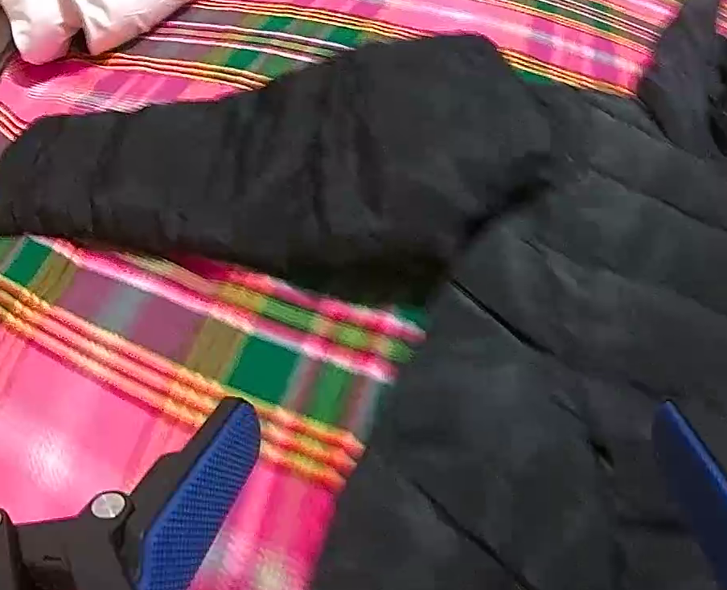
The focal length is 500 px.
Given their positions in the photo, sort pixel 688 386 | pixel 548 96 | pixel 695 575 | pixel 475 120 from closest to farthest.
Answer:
pixel 695 575
pixel 688 386
pixel 475 120
pixel 548 96

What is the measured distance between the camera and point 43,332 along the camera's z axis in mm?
249

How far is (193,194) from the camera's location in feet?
0.92

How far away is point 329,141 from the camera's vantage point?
26.6cm

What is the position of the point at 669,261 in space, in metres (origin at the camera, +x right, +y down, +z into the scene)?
(0.181, -0.018, 0.252)

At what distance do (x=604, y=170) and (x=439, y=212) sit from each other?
131 mm

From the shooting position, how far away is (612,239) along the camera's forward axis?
0.26 meters

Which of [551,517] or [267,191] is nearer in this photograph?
[551,517]

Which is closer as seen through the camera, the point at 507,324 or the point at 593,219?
the point at 507,324

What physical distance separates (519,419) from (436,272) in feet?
0.31

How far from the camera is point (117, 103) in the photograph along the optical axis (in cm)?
37.4

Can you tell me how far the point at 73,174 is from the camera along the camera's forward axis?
0.940 ft

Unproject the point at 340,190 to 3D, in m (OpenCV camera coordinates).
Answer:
(-0.013, -0.054, 0.255)

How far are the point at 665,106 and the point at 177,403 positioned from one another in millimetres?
407

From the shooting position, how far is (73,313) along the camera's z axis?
25.8 centimetres

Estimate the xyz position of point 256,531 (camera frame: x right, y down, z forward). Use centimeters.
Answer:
(-5.3, 10.8, 20.6)

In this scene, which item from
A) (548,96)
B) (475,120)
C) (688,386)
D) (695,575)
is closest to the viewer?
(695,575)

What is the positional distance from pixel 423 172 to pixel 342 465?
0.498ft

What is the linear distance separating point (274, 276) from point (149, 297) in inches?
3.00

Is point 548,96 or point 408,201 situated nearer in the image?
point 408,201

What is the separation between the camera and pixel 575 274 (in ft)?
0.80

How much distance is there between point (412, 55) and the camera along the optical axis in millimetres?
271

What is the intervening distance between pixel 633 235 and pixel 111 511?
286 millimetres
